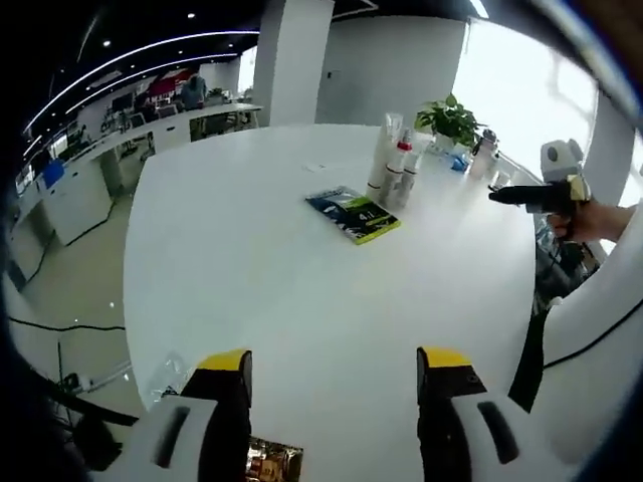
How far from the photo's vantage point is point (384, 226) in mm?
351

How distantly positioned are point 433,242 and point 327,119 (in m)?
3.492

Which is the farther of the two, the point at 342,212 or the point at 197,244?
the point at 342,212

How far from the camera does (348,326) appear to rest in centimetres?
21.7

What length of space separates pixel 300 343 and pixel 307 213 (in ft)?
0.739

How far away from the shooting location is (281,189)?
1.329ft

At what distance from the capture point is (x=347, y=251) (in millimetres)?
301

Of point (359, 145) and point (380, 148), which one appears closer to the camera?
point (380, 148)

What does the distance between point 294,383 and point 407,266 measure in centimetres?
21.6

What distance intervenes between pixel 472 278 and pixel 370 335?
0.215m

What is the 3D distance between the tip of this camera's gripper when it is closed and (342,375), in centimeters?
8.4

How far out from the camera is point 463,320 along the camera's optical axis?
234mm

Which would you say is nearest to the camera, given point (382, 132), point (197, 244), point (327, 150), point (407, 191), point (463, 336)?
point (463, 336)

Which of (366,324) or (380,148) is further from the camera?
(380,148)

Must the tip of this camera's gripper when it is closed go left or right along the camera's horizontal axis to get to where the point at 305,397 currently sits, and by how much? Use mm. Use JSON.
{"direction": "left", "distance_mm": 19}

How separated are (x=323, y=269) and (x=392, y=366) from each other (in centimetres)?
14.4

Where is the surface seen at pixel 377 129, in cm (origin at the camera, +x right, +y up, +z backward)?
(29.9, 80.4, -117.0)

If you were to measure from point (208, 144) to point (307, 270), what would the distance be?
0.722 m

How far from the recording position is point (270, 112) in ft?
6.886

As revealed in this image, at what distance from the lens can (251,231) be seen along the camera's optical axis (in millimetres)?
304

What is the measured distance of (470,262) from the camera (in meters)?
0.323

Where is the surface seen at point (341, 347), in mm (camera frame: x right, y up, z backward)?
(10, -94, -199)

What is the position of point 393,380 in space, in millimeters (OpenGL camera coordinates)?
(62, -124, -177)

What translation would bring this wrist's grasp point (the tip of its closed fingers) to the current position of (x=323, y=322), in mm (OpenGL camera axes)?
(-6, -22, -92)

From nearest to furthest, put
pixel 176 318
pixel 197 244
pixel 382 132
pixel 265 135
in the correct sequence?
pixel 176 318 → pixel 197 244 → pixel 382 132 → pixel 265 135

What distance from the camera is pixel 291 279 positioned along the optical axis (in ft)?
0.826

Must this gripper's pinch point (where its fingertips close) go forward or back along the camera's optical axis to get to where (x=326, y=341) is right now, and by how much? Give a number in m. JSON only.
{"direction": "forward", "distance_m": 0.077}
